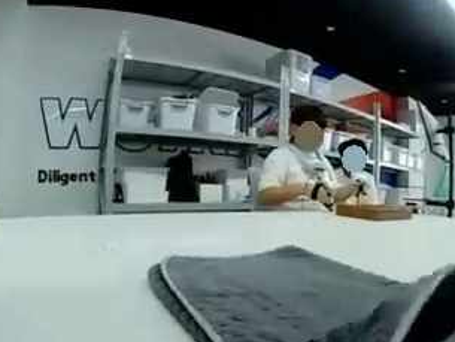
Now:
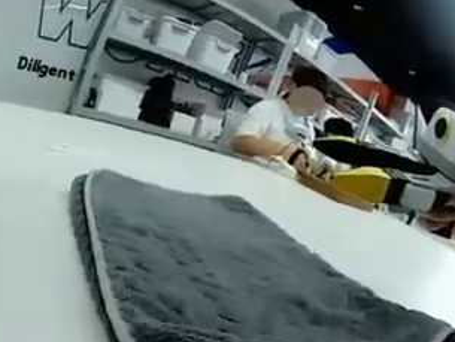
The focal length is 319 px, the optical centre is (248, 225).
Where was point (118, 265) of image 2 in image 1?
[220, 323]
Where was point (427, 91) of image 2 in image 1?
[425, 84]
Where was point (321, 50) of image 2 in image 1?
[313, 81]
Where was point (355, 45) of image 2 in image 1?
[343, 66]
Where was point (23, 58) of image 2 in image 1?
[41, 172]
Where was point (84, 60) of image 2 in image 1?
[100, 159]
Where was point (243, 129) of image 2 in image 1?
[263, 182]
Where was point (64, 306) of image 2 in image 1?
out of view
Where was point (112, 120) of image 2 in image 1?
[146, 209]
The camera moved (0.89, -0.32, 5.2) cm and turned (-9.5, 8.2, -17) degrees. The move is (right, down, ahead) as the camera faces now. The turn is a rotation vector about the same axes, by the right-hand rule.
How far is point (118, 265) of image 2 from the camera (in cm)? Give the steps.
In image 1: (220, 323)
Lens distortion: too large to triangulate
Estimated depth ≈ 18.4 cm
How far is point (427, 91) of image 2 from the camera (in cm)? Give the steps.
In image 1: (425, 84)
Lens distortion: too large to triangulate
Estimated depth ≈ 408.1 cm
